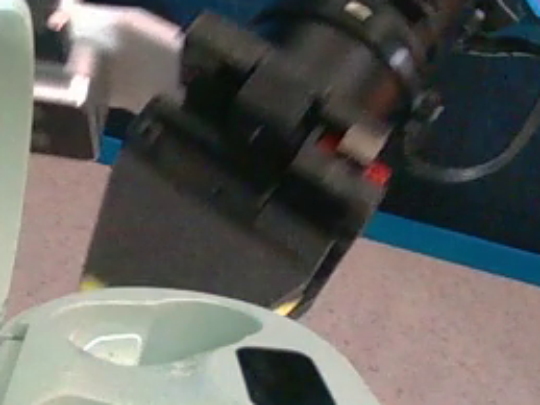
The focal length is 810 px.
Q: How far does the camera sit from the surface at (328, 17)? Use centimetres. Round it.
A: around 24 cm
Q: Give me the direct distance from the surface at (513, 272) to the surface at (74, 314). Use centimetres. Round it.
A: around 70 cm
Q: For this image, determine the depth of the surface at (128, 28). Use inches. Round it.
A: around 9 in
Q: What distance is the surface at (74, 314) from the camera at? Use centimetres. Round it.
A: around 9 cm
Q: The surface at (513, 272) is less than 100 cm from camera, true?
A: yes
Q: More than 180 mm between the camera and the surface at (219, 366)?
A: no
